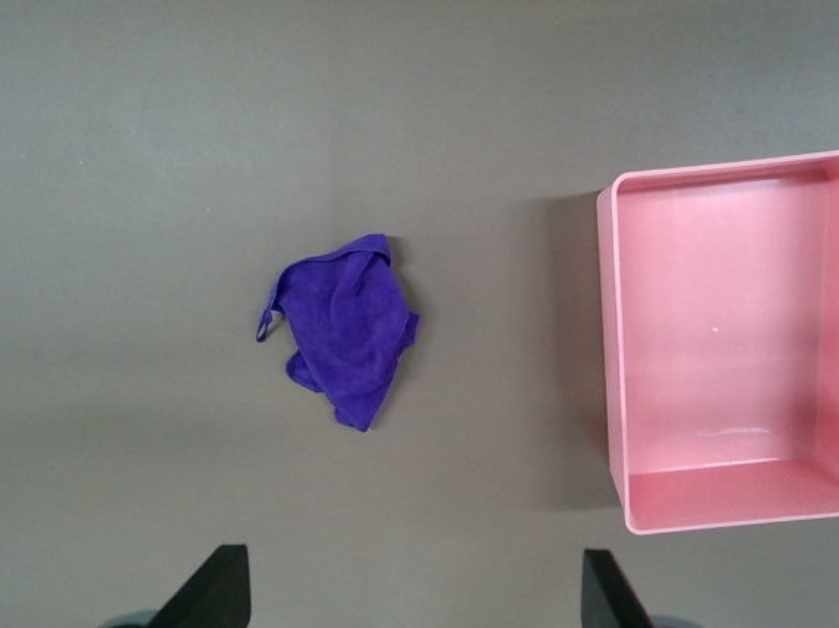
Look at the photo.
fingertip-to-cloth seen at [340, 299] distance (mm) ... 409
